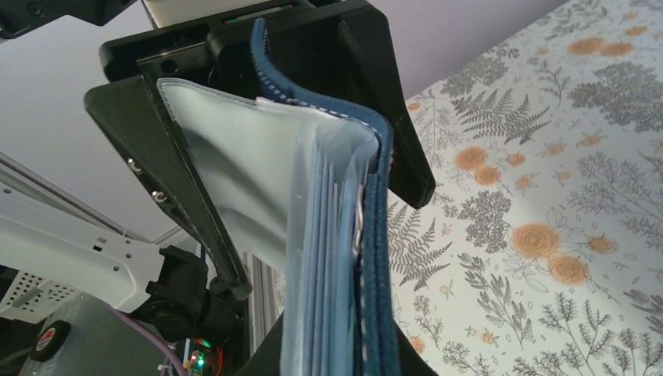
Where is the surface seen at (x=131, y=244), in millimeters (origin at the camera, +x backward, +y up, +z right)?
(-366, -58, -221)

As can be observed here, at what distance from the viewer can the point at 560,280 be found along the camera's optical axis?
0.310 meters

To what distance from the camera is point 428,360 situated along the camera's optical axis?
1.061 feet

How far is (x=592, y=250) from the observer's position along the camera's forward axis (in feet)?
1.024

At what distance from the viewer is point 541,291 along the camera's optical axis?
12.27 inches

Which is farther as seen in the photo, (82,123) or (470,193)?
(82,123)

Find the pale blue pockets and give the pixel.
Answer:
(312, 234)

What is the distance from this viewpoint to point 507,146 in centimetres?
43.3

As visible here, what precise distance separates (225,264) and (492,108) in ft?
1.620

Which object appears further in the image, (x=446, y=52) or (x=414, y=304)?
(x=446, y=52)

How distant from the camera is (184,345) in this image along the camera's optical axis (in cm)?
47.6

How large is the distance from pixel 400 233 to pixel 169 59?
1.178 feet

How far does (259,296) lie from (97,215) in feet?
1.384

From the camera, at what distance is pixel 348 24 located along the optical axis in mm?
130

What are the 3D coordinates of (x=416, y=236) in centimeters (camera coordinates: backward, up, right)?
(-41.9, -5.6, 10.4)

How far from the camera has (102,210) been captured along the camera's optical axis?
675mm

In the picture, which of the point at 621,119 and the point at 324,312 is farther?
the point at 621,119

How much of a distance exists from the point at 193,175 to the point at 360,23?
3.38 inches
